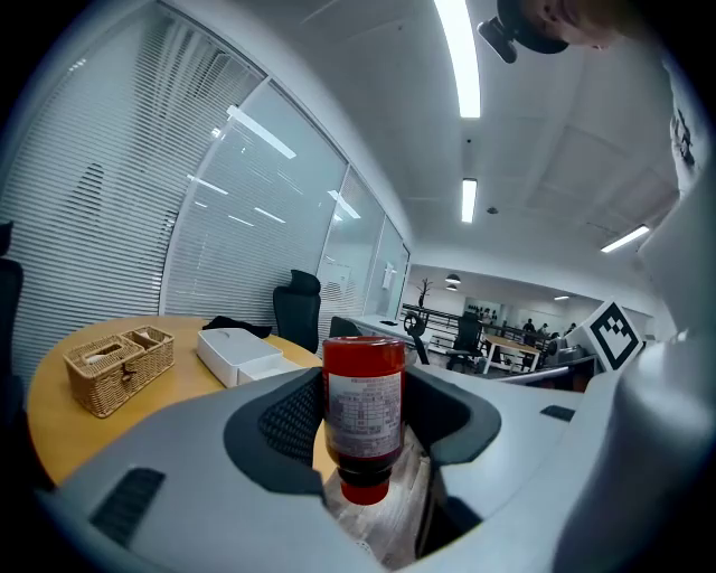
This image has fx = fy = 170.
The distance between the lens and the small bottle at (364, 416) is 7 cm.
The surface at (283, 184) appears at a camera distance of 98 cm.
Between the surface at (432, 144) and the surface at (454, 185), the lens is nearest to the surface at (432, 144).
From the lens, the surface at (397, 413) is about 7 cm away.
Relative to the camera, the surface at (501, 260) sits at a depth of 323 cm.
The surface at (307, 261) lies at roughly 132 cm from the camera.
